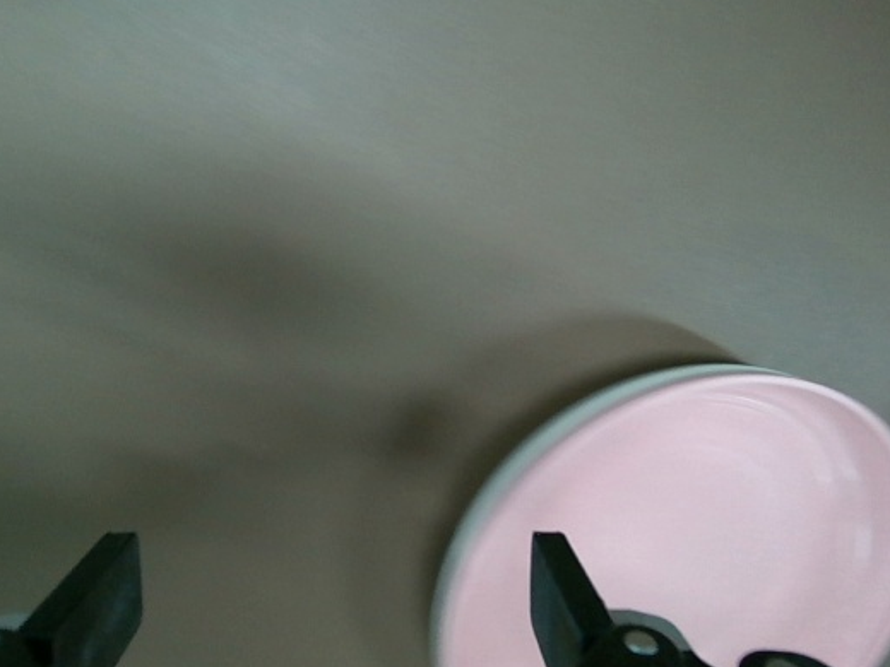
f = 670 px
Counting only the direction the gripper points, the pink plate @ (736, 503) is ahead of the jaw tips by 11.0 centimetres.
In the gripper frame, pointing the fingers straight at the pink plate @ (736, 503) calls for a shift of 16.0 centimetres to the right and 3.4 centimetres down.
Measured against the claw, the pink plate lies right.
